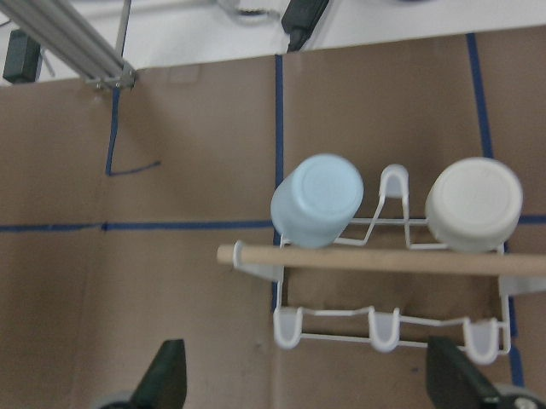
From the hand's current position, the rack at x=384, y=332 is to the right.
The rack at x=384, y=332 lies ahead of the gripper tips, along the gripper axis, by 0.101 metres.
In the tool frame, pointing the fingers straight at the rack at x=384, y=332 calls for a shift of 0.061 metres right and 0.039 metres down.
